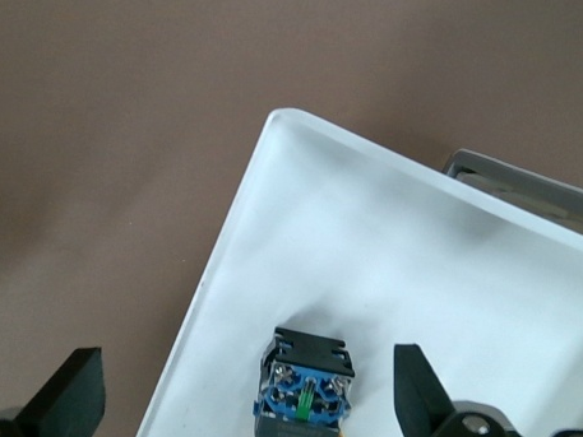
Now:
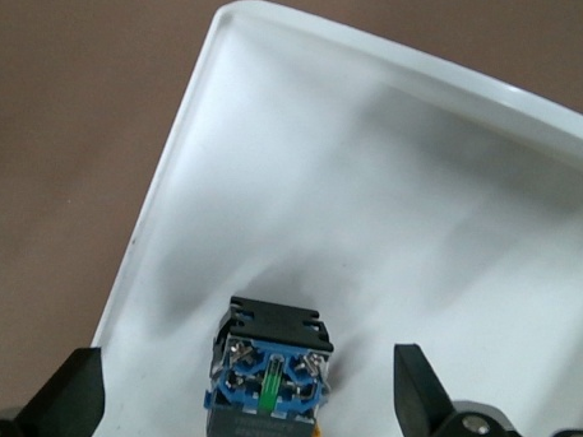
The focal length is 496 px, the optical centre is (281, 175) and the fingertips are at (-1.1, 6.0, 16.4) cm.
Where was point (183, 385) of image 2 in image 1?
[235, 396]
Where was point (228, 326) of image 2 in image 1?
[274, 354]
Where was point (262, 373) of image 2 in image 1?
[299, 391]
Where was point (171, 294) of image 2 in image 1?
[228, 324]
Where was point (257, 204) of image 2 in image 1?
[297, 255]
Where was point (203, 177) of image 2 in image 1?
[256, 238]
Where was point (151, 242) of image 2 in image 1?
[214, 285]
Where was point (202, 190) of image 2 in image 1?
[255, 248]
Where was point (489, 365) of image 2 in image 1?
[487, 389]
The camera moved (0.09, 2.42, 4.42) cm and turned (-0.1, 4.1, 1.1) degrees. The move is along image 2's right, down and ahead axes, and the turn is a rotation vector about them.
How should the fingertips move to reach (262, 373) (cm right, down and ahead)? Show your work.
Same point in image 1: (299, 391)
Lens distortion: small
With the camera's turn undone = (299, 391) rotated by (0.1, -4.1, -1.1) degrees = (268, 390)
Parallax in y = 390 − 373 = 17 px
Pixels from centre = 390 − 175 = 215 px
Depth = (focal length × move down − pixels from centre × move ahead) ÷ parallax = (496 × 2.42 − 215 × 4.42) ÷ 17 = (1200.32 − 950.3) ÷ 17 = 250.02 ÷ 17 = 14.7 cm
Right of the camera = (x − centre x) × depth ÷ focal length = (262 − 281) × 14.7 ÷ 496 = -0.6 cm
Down from the camera = (y − centre y) × depth ÷ focal length = (373 − 175) × 14.7 ÷ 496 = 5.9 cm
Offset = (right, down, depth) − fingertips = (-0.6, 5.9, 14.7) − (-1.1, 6.0, 16.4) = (0.5, -0.1, -1.7) cm
Would the fingertips close on that exact spot? yes
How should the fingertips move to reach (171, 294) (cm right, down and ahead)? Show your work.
Same point in image 1: (228, 324)
Lens distortion: small
With the camera's turn undone = (228, 324) rotated by (0.1, -4.1, -1.1) degrees = (195, 326)
Parallax in y = 326 − 294 = 32 px
Pixels from centre = 326 − 175 = 151 px
Depth = (focal length × move down − pixels from centre × move ahead) ÷ parallax = (496 × 2.42 − 151 × 4.42) ÷ 32 = (1200.32 − 667.42) ÷ 32 = 532.9 ÷ 32 = 16.7 cm
Right of the camera = (x − centre x) × depth ÷ focal length = (171 − 281) × 16.7 ÷ 496 = -3.7 cm
Down from the camera = (y − centre y) × depth ÷ focal length = (294 − 175) × 16.7 ÷ 496 = 4.0 cm
Offset = (right, down, depth) − fingertips = (-3.7, 4.0, 16.7) − (-1.1, 6.0, 16.4) = (-2.6, -2.0, 0.3) cm
Would the fingertips close on that exact spot? no
